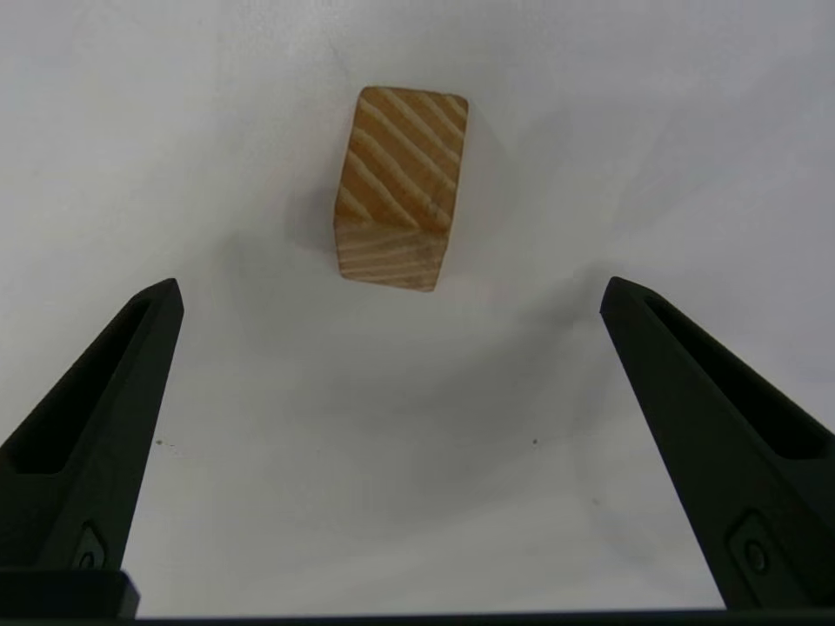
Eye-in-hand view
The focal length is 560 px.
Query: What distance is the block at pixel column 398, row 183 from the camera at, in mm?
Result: Approximately 122 mm
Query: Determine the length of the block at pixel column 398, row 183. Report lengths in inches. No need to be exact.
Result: Approximately 2 in
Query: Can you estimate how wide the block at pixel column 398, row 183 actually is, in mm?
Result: Approximately 25 mm
